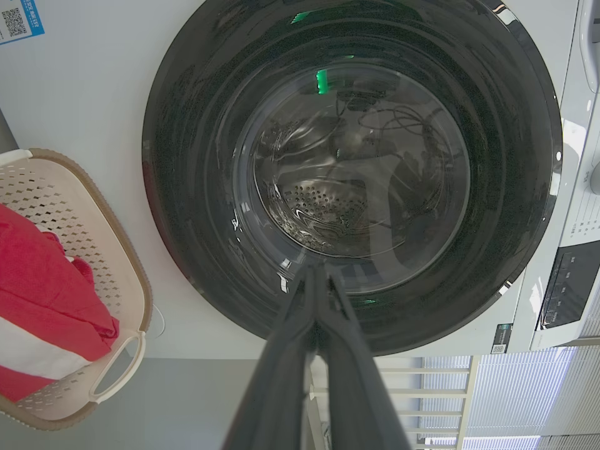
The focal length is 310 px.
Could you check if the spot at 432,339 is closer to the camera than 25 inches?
Yes
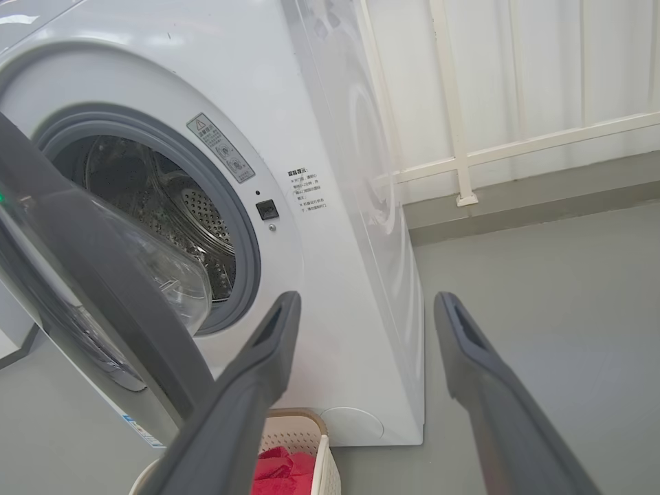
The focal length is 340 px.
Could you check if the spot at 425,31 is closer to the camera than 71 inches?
Yes
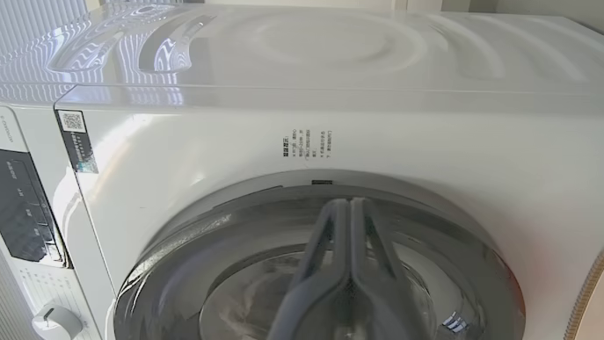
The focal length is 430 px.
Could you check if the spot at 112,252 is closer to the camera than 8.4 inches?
No
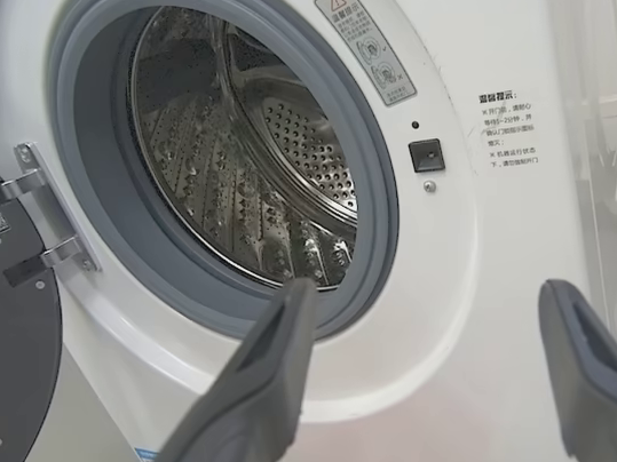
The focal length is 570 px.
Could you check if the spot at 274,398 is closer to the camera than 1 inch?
No
